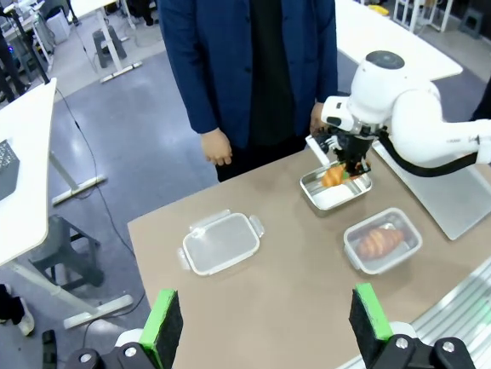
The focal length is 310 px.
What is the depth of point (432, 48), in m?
1.382
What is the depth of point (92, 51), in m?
3.356
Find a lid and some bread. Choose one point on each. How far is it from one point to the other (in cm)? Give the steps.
Lid: at (224, 239), depth ~ 80.3 cm
Bread: at (380, 242), depth ~ 75.8 cm
Offset in the image plane ~ 40.6 cm
Depth offset = 80.3 - 75.8 = 4.5 cm
Straight-line distance = sqrt(offset in the image plane**2 + depth offset**2) = sqrt(40.6**2 + 4.5**2) = 40.8 cm
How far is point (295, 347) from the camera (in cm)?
65.4
